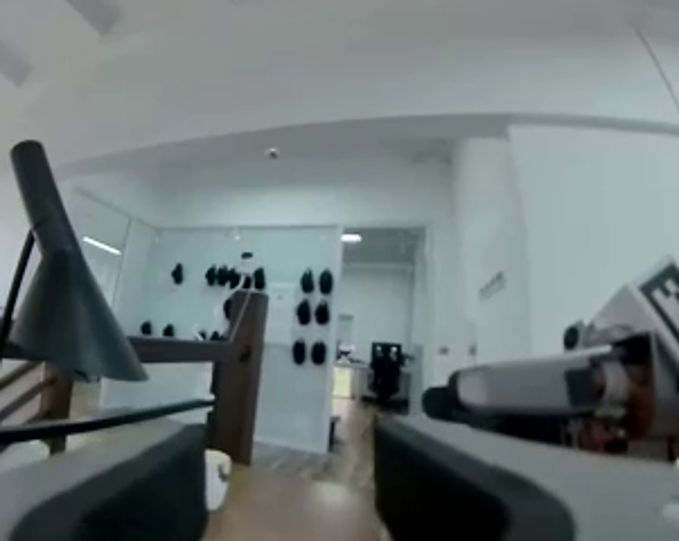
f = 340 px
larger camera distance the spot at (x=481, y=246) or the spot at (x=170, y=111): The spot at (x=481, y=246)
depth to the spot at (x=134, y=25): 2.68 meters
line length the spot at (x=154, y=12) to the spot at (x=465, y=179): 3.57 meters
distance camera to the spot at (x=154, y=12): 2.57 meters
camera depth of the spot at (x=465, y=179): 3.29 meters
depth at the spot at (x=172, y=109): 2.18 meters
